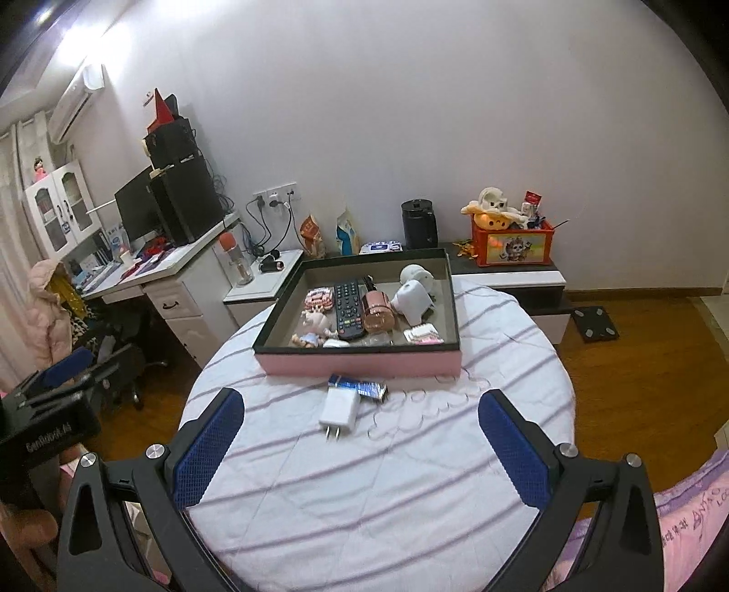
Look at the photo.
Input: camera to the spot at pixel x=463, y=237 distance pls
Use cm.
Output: 121.2 centimetres from the camera.
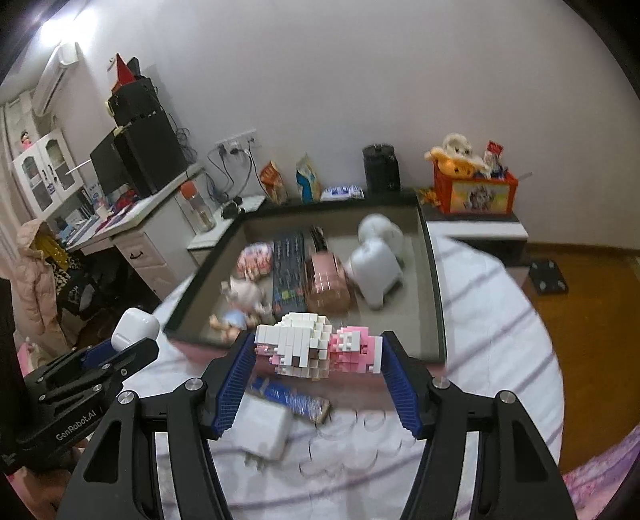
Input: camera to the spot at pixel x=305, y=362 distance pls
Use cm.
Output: 8.8 centimetres from the camera.
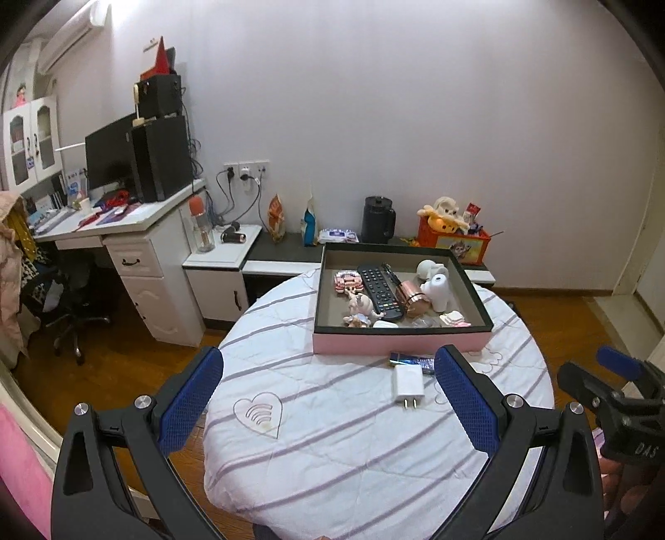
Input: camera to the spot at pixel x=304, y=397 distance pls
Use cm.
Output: 30.6 centimetres from the camera.
